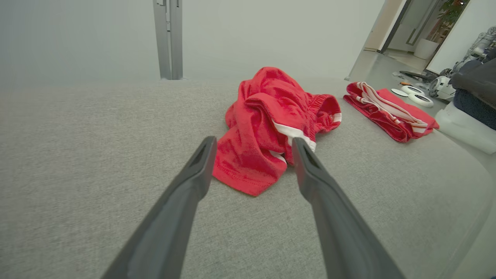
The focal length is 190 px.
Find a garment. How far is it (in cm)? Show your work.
Location: (402, 119)
Edges: (346, 88), (425, 134)
Size in pixels = √((425 - 346)² + (134 - 88)²) = 91 px
Real size ≈ 18.0 cm
Depth = focal length · real size / size in pixels = 190 · 18.0 / 91 = 37.6 cm
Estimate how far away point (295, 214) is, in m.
0.198
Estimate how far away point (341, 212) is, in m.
0.064
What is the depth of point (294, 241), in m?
0.179
